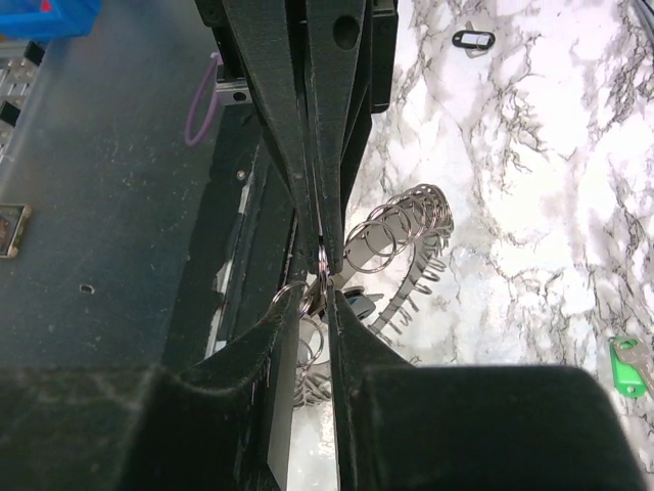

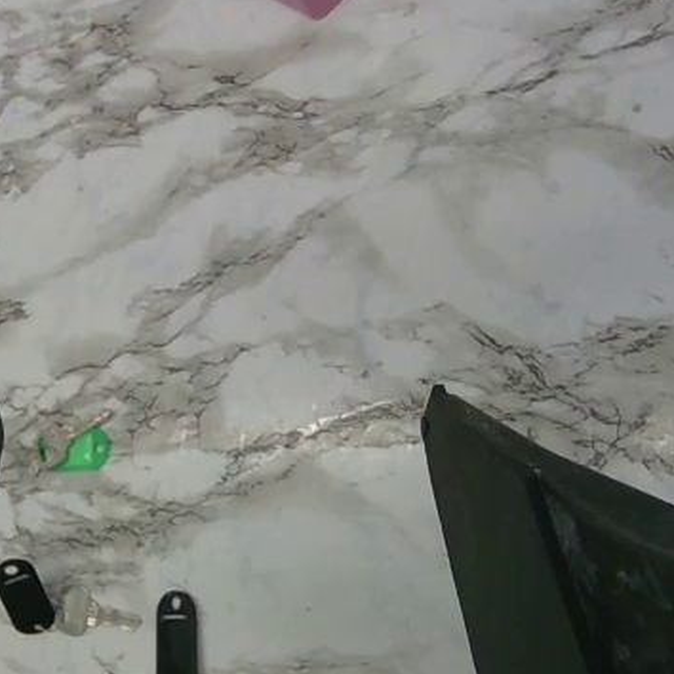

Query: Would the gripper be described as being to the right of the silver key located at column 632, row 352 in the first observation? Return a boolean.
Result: False
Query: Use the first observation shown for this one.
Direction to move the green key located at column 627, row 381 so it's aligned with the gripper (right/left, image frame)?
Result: Left.
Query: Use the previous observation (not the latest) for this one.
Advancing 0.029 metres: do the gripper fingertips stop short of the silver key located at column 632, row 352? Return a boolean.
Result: True
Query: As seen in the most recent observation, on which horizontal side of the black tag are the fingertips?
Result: Right.
